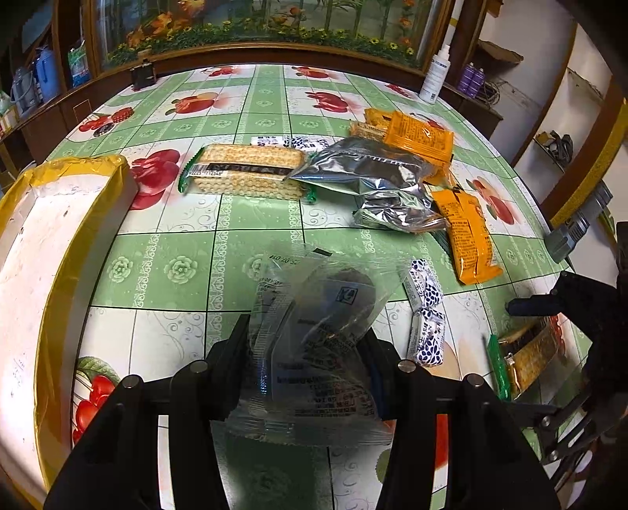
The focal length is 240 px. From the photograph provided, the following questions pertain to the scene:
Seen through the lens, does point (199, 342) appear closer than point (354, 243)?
Yes

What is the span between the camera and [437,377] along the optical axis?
7.0 centimetres

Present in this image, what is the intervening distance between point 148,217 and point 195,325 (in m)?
0.096

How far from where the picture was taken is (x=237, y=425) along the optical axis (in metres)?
0.083

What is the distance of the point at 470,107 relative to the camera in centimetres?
92.6

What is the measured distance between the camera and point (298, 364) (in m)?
0.086

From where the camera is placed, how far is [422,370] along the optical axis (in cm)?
7.1

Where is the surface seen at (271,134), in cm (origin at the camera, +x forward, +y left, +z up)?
(23.1, 3.2, 13.0)

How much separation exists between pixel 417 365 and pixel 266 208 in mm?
141

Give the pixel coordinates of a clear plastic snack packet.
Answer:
(314, 337)

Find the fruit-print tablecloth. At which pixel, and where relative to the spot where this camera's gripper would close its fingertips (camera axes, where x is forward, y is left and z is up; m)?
(173, 271), offset (0.006, 0.080, 0.026)

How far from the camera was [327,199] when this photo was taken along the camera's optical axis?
185 mm

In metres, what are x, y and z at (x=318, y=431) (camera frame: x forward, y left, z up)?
(0.079, -0.006, -0.070)

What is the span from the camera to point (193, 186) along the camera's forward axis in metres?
0.175

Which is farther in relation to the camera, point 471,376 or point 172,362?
point 172,362

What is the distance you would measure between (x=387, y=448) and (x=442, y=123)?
51.4 centimetres

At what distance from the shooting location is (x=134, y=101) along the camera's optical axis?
0.293 meters

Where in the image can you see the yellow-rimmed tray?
(51,251)

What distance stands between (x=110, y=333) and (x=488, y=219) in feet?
1.155

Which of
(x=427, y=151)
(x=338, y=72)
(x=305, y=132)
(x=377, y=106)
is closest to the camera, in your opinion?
(x=427, y=151)
